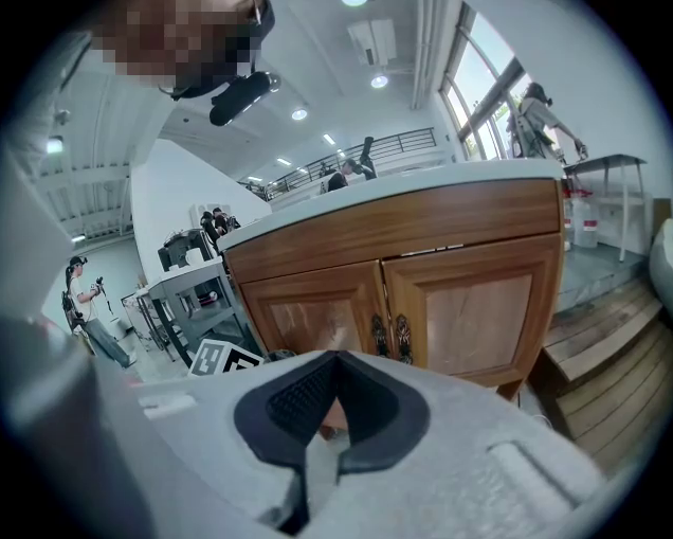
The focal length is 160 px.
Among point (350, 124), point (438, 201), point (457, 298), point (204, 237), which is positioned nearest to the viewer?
point (438, 201)

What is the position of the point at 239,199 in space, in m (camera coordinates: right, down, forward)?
(-2.690, -1.946, 3.846)

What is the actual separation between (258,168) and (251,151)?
2.643 ft

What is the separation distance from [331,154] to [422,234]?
23.026 feet

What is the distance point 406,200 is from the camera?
0.174m

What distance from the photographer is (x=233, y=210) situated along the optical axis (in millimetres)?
3581

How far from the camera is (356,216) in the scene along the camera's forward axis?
0.650ft

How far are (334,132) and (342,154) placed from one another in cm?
87.0

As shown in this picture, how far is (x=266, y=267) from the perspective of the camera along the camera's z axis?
26.4 cm

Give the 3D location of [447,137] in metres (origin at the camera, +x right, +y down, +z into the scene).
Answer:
(3.520, -4.244, 3.603)

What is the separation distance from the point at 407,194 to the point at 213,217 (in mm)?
2285

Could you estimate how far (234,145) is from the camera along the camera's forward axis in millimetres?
4124

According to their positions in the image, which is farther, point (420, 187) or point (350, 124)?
point (350, 124)

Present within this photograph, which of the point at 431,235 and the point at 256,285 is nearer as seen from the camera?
the point at 431,235

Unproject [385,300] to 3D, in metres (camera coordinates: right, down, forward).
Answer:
(0.069, 0.043, 0.217)

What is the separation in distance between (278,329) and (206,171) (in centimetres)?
474.9

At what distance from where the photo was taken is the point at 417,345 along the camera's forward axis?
8.66 inches

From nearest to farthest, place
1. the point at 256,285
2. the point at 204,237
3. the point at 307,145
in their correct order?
the point at 256,285
the point at 204,237
the point at 307,145

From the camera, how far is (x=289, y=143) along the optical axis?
4.961 metres

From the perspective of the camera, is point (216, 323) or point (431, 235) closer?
point (431, 235)

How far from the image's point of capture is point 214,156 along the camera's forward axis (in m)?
4.066

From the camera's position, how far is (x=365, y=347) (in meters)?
0.254

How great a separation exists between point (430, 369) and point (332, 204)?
1.026 feet
